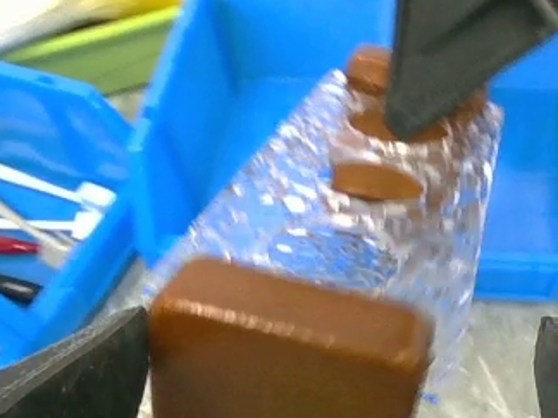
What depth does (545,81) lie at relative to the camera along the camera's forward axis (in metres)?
0.55

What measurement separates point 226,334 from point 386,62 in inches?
7.00

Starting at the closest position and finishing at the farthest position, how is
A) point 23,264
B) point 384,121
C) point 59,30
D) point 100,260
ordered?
point 384,121, point 100,260, point 23,264, point 59,30

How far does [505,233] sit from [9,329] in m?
0.33

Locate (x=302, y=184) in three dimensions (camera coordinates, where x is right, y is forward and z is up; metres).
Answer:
(0.008, 0.225, 0.008)

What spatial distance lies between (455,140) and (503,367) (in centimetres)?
21.6

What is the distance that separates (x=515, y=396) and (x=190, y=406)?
30.8 centimetres

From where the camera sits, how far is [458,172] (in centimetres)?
23.9

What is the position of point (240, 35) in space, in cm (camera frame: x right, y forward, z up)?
(-3.0, 57.1, 14.2)

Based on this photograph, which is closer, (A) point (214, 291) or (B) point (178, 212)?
(A) point (214, 291)

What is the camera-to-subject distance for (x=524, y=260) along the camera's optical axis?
397 millimetres

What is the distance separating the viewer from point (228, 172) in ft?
1.78

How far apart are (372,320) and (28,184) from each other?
467 millimetres

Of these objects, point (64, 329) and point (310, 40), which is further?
point (310, 40)

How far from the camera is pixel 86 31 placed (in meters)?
0.55

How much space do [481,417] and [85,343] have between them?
13.01 inches

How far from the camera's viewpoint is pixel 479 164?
24.7cm

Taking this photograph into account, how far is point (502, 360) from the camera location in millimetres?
416

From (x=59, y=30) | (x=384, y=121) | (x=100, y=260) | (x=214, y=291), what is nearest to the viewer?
(x=214, y=291)

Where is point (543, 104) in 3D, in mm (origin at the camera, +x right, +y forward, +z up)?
(221, 547, 88)

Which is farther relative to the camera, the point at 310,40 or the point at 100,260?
the point at 310,40

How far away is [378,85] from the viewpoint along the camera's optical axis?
280mm

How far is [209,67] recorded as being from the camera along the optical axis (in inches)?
20.90
